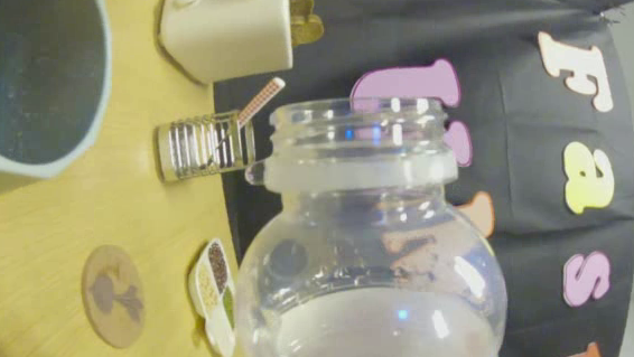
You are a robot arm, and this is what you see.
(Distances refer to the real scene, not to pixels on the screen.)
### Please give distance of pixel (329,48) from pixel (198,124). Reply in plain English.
Straight line: 608 millimeters.

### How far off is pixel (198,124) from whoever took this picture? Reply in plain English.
I'd say 374 millimeters.

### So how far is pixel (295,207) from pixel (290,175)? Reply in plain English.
About 9 millimeters, straight-line.

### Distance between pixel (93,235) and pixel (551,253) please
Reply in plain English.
My estimate is 1125 millimeters.

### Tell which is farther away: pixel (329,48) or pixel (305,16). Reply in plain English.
I think pixel (329,48).

